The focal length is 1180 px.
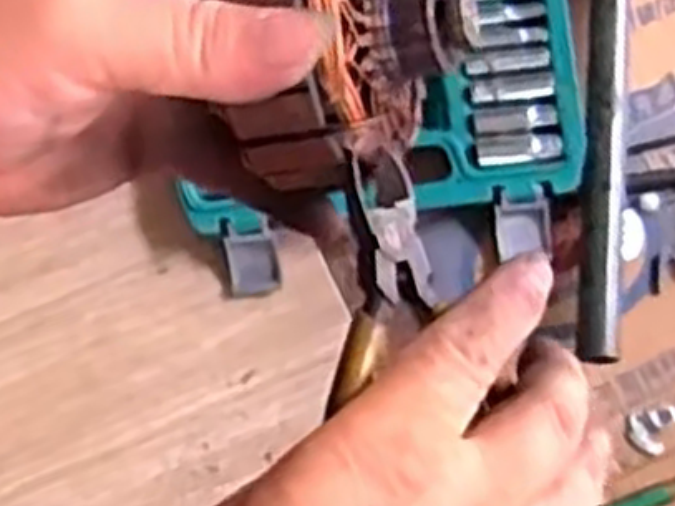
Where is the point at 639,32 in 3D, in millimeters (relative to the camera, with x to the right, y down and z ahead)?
(200, -146, 786)

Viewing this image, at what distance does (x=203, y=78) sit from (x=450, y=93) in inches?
19.15

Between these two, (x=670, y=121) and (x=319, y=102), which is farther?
(x=670, y=121)

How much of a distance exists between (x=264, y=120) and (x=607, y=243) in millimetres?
443

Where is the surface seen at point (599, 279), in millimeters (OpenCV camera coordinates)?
(154, 16, 693)

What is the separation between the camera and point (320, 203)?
33.3 cm

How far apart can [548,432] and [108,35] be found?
0.466ft

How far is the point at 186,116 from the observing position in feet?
1.064

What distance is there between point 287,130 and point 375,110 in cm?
2.5

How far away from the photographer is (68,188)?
31.8 centimetres

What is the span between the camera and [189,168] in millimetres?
331

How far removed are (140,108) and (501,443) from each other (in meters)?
0.130

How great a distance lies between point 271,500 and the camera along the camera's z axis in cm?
25.2

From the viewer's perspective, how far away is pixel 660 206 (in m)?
0.744

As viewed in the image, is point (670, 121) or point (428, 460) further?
point (670, 121)

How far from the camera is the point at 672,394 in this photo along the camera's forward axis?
0.709 metres

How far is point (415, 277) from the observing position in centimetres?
30.4

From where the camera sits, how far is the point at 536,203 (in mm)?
727

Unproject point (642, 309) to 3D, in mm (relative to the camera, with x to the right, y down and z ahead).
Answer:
(188, 35, 724)

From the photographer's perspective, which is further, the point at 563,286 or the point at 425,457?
the point at 563,286
